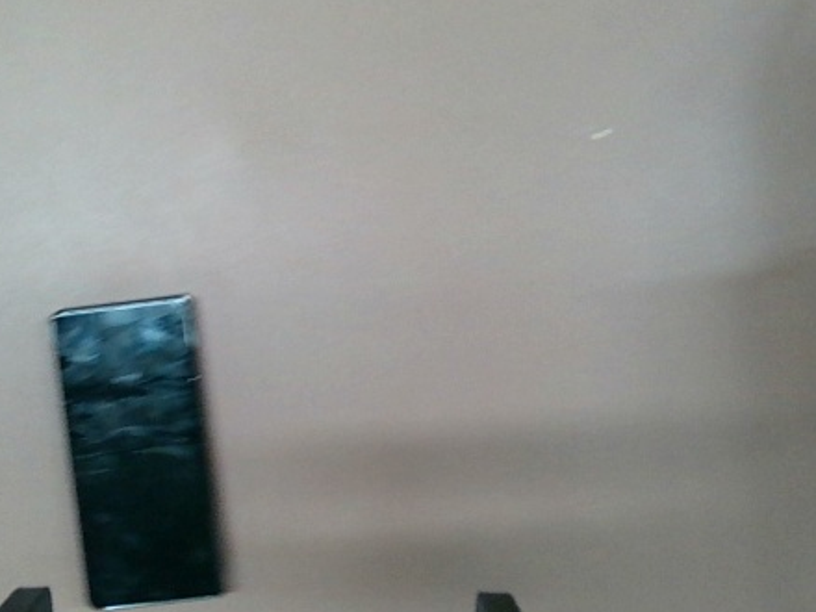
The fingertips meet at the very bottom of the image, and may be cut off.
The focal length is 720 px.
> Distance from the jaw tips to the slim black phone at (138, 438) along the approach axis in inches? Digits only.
8.5
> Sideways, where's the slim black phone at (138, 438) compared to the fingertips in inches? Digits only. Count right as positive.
-3.2
